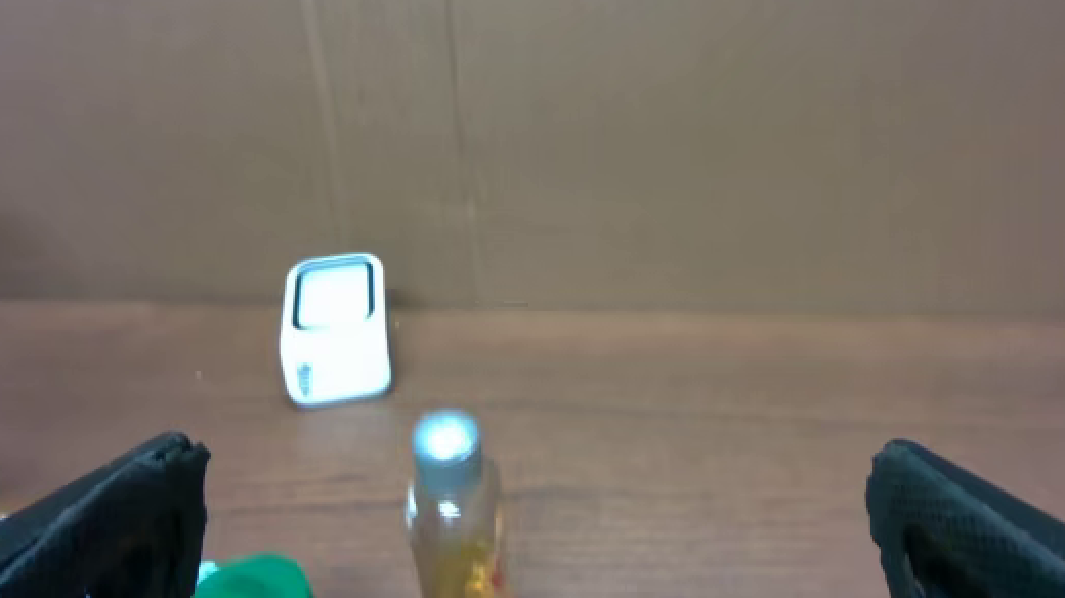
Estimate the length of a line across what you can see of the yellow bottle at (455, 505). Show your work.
Physical size ≈ 4.2 cm
Edge pixels: (407, 510), (498, 502)
Apparent size = √((498 - 407)² + (510 - 502)²) = 91 px
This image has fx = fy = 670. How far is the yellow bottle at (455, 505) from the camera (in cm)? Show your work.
Depth = focal length · physical size / apparent size = 670 · 4.2 / 91 = 30.9 cm
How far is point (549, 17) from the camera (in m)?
0.61
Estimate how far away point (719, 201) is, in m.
0.65
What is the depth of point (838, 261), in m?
0.66
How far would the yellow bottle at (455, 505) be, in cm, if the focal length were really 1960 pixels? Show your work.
Depth = focal length · physical size / apparent size = 1960 · 4.2 / 91 = 90.5 cm
